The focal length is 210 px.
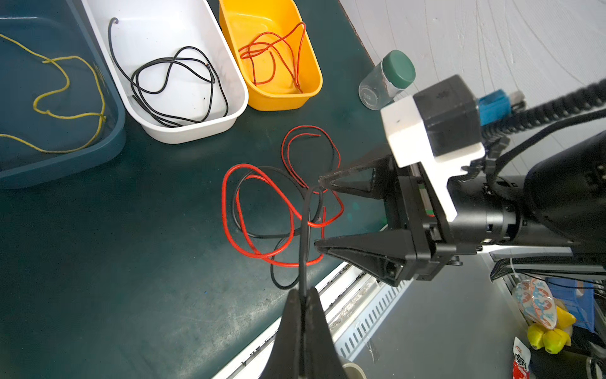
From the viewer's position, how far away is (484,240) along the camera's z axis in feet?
0.558

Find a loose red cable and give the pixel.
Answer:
(224, 203)

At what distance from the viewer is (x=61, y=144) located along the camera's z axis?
27.2cm

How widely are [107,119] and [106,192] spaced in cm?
9.9

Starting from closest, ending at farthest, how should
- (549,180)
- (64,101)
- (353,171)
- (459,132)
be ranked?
(459,132)
(549,180)
(353,171)
(64,101)

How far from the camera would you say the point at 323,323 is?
0.238ft

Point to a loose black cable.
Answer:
(305,249)

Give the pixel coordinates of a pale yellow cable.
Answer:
(99, 95)

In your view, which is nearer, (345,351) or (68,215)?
(68,215)

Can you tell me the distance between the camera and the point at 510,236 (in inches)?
6.63

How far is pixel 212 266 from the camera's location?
310 millimetres

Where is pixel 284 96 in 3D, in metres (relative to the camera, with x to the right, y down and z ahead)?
(-0.026, -0.140, 0.370)

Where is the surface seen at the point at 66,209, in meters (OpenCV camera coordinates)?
(-0.286, 0.031, 0.261)

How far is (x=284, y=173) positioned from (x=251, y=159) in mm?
64

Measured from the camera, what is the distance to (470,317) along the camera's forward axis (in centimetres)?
50.0

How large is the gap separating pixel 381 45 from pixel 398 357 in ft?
2.411

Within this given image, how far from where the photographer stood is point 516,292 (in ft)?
1.921

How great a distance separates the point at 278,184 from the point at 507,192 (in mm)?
300

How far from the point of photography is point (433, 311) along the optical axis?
0.458 metres

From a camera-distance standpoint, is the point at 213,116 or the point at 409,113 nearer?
the point at 409,113
